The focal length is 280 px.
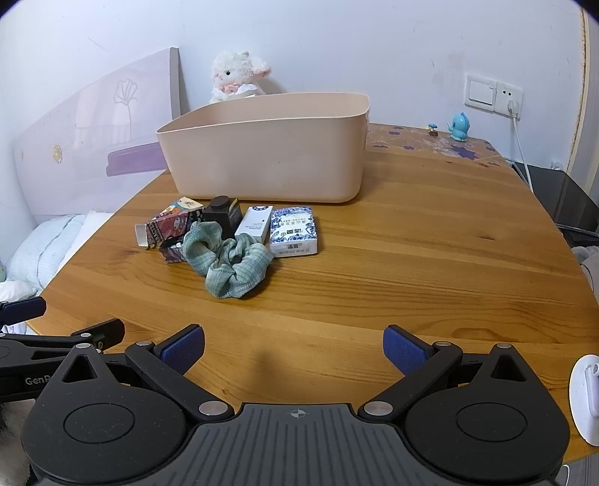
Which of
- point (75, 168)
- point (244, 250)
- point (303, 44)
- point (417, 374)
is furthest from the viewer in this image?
point (75, 168)

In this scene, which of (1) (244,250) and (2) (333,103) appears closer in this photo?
(1) (244,250)

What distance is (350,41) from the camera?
1.717ft

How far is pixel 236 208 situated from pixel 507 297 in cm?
31.4

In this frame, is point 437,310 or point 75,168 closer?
point 437,310

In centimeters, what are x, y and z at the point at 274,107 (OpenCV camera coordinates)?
(-4.4, -28.2, 45.0)

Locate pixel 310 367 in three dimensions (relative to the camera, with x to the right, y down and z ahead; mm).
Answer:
(9, 78, 199)

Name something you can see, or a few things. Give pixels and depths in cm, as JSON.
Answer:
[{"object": "bin", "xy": [262, 150], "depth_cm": 30.8}, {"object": "scrunchie", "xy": [230, 260], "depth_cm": 27.2}]

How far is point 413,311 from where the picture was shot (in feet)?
0.745

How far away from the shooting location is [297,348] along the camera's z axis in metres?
0.213

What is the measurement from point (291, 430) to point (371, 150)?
548mm

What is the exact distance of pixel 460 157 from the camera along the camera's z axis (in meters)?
0.482

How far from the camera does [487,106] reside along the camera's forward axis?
1.710 ft

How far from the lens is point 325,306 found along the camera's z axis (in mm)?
241

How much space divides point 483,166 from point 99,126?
1.195m

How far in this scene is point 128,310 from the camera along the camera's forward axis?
0.835 feet

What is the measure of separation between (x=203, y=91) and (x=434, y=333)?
85.6 cm

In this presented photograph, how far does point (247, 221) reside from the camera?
321 millimetres
